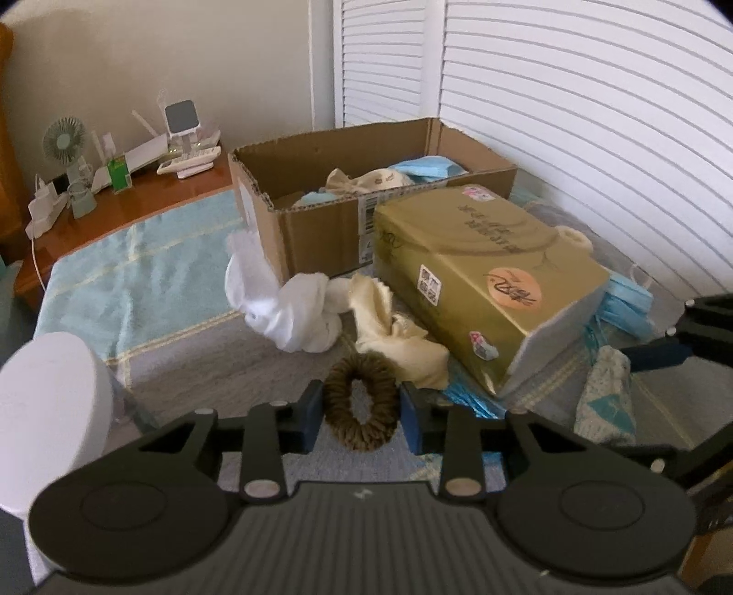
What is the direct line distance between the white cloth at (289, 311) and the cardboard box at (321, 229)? about 7 centimetres
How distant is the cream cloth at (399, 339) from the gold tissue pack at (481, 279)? about 5 centimetres
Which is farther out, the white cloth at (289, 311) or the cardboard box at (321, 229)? the cardboard box
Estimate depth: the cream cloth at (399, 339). about 17 centimetres
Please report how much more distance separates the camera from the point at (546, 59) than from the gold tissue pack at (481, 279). about 12 centimetres
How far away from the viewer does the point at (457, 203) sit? about 21 centimetres
